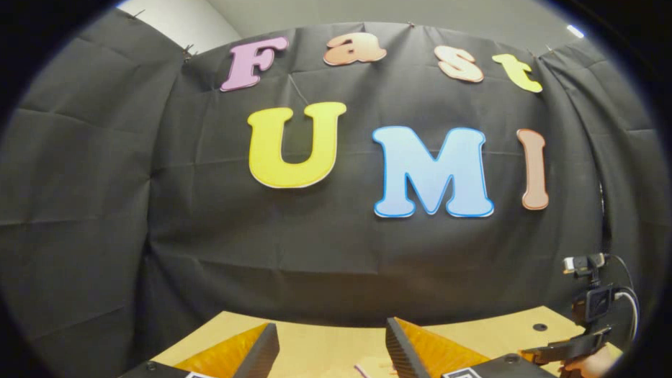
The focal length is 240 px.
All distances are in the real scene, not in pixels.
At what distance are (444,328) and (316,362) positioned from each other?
0.396 meters

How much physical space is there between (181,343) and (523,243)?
1107mm

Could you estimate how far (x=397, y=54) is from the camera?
2.661 ft

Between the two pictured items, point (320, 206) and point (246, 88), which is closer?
point (320, 206)

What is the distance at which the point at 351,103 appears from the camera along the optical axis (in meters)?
0.789

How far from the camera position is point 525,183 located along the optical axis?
60.5cm

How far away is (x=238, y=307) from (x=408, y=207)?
2.271ft

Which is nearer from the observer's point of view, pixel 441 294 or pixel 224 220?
pixel 441 294

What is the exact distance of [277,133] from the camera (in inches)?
30.63

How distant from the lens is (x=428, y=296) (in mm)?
585

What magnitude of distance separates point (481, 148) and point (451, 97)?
25.5 centimetres

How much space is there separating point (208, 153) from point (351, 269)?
72.3cm

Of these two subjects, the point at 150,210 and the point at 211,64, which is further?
the point at 211,64

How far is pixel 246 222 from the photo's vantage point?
715 mm

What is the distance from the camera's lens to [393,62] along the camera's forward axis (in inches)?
31.60

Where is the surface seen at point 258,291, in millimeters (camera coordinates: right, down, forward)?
(-256, 376, 658)

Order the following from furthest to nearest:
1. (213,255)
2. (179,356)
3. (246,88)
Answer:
1. (246,88)
2. (213,255)
3. (179,356)

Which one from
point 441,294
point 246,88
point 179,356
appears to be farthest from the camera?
point 246,88

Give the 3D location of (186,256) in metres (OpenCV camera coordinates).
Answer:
(-0.575, 0.275, 0.714)

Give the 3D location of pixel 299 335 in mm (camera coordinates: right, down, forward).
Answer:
(-102, 456, 512)

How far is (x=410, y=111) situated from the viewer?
2.438ft

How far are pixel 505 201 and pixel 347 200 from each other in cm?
52.3

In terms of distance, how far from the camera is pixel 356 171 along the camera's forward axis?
27.68 inches
